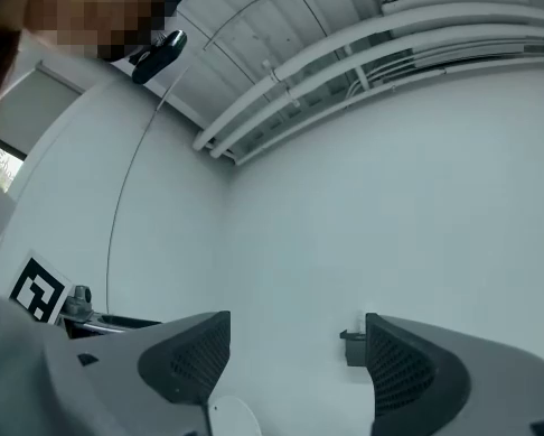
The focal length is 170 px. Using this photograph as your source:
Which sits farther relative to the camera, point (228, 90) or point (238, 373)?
point (228, 90)

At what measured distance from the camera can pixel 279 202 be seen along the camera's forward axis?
3.547 feet

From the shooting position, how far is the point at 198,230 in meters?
1.200

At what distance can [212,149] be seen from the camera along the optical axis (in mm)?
1414

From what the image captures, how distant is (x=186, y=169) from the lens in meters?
1.273

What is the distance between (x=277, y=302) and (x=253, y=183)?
2.990 ft

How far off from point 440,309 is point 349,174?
740 millimetres

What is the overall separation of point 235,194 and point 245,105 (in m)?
0.703

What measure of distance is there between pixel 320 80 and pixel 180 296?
1.599 m

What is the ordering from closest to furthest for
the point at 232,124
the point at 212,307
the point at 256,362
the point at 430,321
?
the point at 430,321
the point at 256,362
the point at 212,307
the point at 232,124

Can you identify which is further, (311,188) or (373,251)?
(311,188)

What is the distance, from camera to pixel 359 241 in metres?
0.665

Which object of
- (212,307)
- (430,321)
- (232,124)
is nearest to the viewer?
(430,321)

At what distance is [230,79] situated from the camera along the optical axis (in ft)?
3.862

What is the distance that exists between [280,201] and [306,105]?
0.965 metres

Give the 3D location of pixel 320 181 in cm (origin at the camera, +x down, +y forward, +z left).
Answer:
(-21.5, 93.5, -27.6)

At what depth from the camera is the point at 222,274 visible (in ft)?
3.866

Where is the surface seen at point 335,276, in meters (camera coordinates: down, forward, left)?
(0.254, 0.677, -0.275)

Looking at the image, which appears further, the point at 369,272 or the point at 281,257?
the point at 281,257

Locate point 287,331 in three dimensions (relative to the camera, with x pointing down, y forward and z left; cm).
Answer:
(54.7, 71.4, -6.3)

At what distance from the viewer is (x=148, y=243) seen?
89.9 centimetres

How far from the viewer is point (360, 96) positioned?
0.911 meters

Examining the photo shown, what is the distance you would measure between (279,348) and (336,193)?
844 millimetres
